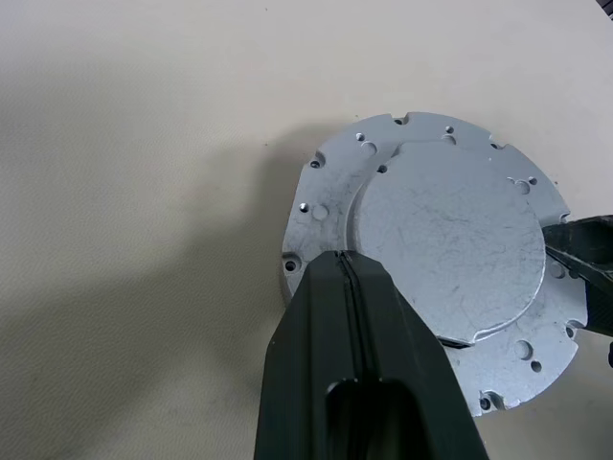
Pixel (118, 377) sits 100 millimetres from the camera.
The distance separating pixel (209, 350) and pixel (67, 140) is roughly 79 millimetres.
Straight-line distance, the lid @ (450, 241) to pixel (118, 377): 97 millimetres.
For pixel (275, 170) versus pixel (67, 140), the deeper object is pixel (275, 170).
